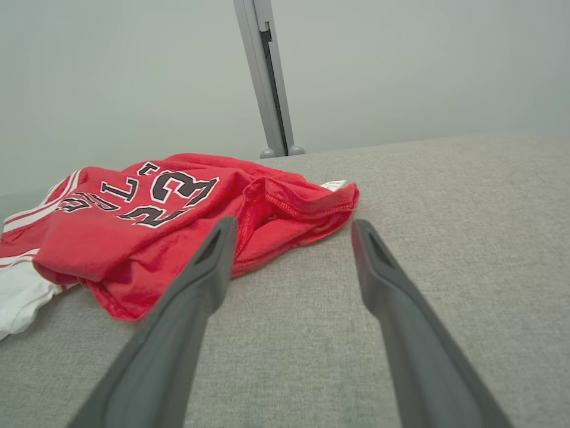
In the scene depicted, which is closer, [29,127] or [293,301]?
[293,301]

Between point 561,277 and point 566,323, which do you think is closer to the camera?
point 566,323

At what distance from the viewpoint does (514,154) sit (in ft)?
1.01

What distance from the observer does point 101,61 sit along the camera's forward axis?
0.62 meters

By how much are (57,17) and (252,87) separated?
41.3cm

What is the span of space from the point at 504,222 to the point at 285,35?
508 mm

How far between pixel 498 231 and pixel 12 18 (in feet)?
3.03

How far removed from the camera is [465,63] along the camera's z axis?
531 millimetres

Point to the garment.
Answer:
[157, 220]

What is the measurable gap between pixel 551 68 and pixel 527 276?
1.865ft

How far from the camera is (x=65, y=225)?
0.21m

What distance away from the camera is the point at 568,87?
52.2cm

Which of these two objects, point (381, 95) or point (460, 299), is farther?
point (381, 95)

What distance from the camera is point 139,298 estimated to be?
19.9cm

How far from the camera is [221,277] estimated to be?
89 mm

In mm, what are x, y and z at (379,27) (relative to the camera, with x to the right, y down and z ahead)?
(173, -344, 517)

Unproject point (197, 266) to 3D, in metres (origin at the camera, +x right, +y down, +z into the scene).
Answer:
(-0.025, 0.015, 0.085)

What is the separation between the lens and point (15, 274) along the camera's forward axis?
23.6 centimetres
